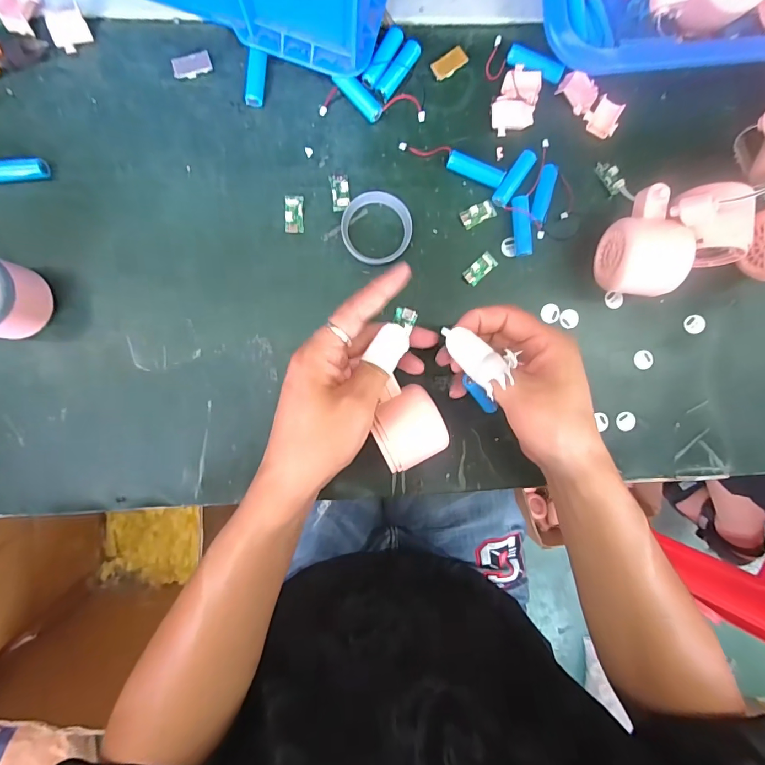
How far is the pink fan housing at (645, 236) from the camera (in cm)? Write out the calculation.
Endpoints: (656, 183), (656, 296)
Physical span ≈ 9.4 cm
Span in the image = 296 - 183 = 113 px
Focal length ≈ 420 px
Distance = focal length · physical span / span in the image = 420 · 9.4 / 113 = 34.9 cm
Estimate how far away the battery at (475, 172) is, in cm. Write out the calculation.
Endpoints: (447, 158), (502, 181)
Physical span ≈ 5.1 cm
Span in the image = √((502 - 447)² + (181 - 158)²) = 60 px
Distance = focal length · physical span / span in the image = 420 · 5.1 / 60 = 35.7 cm
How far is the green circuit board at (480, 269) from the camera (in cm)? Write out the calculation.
Endpoints: (465, 282), (493, 256)
Physical span ≈ 3.2 cm
Span in the image = √((493 - 465)² + (282 - 256)²) = 38 px
Distance = focal length · physical span / span in the image = 420 · 3.2 / 38 = 35.4 cm
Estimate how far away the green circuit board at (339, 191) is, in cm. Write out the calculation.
Endpoints: (337, 174), (342, 213)
Physical span ≈ 3.2 cm
Span in the image = √((342 - 337)² + (213 - 174)²) = 39 px
Distance = focal length · physical span / span in the image = 420 · 3.2 / 39 = 34.5 cm
